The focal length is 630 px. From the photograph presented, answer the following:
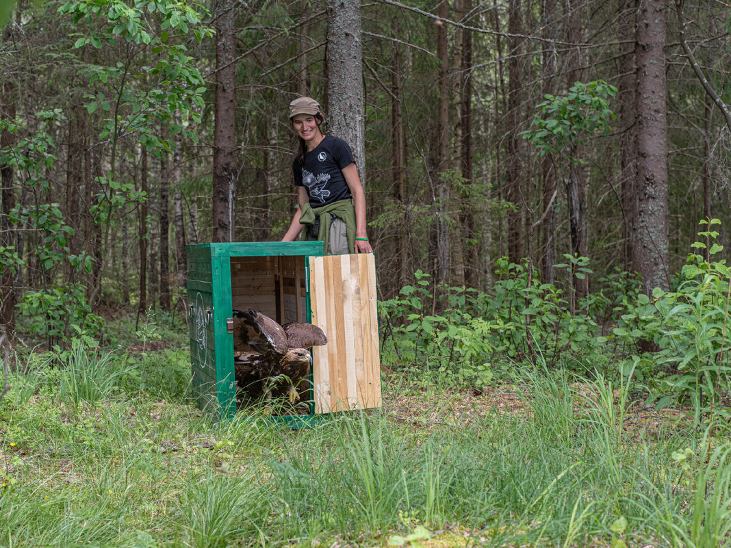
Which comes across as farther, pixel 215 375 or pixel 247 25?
pixel 247 25

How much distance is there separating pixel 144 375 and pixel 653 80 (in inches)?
216

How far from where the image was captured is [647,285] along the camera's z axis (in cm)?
624

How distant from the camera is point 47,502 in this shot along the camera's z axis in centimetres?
269

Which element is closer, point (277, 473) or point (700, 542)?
point (700, 542)

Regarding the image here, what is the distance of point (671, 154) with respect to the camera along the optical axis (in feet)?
39.6

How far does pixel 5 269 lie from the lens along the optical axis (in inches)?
231

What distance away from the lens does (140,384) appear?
5.03m

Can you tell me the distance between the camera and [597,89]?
629 centimetres

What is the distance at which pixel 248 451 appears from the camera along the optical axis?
3623mm

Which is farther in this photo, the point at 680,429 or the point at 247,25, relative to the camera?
the point at 247,25

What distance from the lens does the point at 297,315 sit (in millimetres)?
5026

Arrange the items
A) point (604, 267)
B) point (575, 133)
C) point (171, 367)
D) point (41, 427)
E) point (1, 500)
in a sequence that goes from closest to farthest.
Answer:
point (1, 500) < point (41, 427) < point (171, 367) < point (575, 133) < point (604, 267)

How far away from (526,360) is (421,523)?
3.62 meters

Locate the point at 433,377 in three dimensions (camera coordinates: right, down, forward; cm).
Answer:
(58, 89, 543)

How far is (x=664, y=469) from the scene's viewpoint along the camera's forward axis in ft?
9.39

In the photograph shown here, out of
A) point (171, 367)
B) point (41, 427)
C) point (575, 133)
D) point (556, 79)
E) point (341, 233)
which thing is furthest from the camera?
point (556, 79)

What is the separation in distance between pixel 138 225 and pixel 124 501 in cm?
1644

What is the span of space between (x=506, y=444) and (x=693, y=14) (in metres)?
8.89

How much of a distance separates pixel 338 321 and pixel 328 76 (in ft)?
8.29

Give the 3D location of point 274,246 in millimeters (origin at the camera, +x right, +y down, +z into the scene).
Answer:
(-589, -176, 4076)

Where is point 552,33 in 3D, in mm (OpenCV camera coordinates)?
(2368, -3042, 8084)

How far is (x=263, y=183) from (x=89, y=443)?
348 inches
